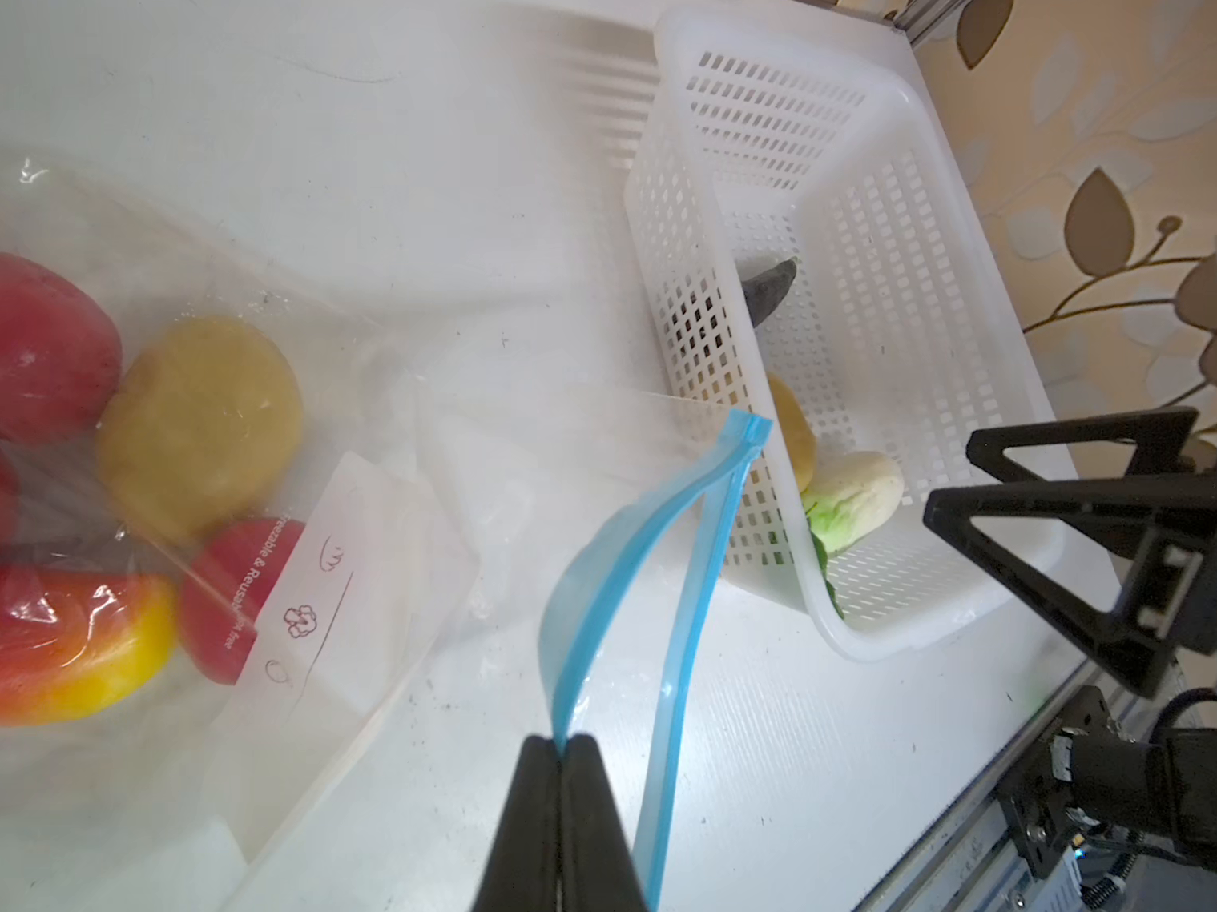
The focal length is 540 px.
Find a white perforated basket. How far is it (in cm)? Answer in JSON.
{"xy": [795, 156], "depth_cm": 41.9}
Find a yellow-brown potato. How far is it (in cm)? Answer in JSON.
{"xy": [202, 427], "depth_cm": 20.6}
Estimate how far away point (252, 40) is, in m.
0.298
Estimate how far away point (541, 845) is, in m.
0.069
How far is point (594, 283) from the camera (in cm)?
36.5
